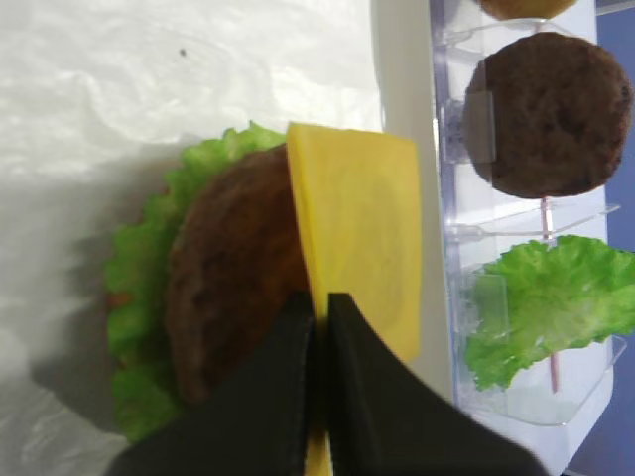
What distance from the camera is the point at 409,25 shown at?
0.235m

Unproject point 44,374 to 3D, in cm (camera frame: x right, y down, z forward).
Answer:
(-7.3, 4.2, 13.0)

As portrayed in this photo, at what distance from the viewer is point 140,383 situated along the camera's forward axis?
4.98 inches

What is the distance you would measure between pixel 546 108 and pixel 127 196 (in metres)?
0.219

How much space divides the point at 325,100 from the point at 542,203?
10.86 inches

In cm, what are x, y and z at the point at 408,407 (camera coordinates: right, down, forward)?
(1.3, 2.7, 6.9)

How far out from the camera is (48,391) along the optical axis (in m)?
0.131

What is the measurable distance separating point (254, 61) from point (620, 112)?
18.1 centimetres

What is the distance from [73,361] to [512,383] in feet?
0.865

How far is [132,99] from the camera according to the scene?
148 millimetres

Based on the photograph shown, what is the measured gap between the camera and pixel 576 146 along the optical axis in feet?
0.833

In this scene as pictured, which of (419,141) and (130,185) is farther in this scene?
(419,141)

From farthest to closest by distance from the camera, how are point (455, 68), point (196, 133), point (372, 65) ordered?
point (455, 68), point (372, 65), point (196, 133)

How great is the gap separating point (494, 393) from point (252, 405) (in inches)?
10.69

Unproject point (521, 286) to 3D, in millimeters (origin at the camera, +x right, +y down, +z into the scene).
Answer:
(120, 42, 290)

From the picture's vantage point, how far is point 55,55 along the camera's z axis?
5.23 inches

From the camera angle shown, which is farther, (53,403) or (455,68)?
(455,68)

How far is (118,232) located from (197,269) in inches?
0.97

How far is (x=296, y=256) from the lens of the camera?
0.136m

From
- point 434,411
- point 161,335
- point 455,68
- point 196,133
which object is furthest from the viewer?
point 455,68

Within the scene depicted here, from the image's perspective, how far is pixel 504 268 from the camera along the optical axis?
0.295m

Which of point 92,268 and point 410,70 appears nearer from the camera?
point 92,268

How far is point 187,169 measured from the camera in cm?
13.3
